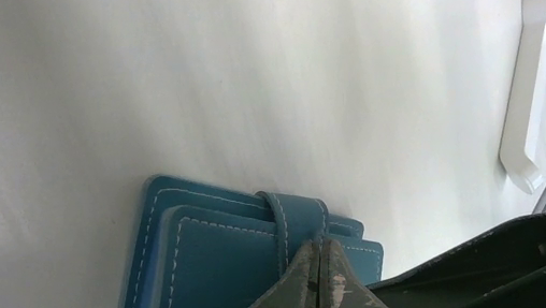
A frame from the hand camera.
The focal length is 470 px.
What's nearer the camera in this picture, point (x=236, y=140) or point (x=117, y=25)? -> Point (x=117, y=25).
How far does the camera sit from point (x=467, y=254), in centimetres? -> 13.6 cm.
Of point (x=108, y=290) and point (x=275, y=53), which one is farther from the camera? -> Point (x=275, y=53).
Q: distance between point (x=117, y=25) and point (x=108, y=290), in centimetres? -> 6.6 cm.
Depth reading at point (x=539, y=281), in centimetres? -> 11.3 cm.
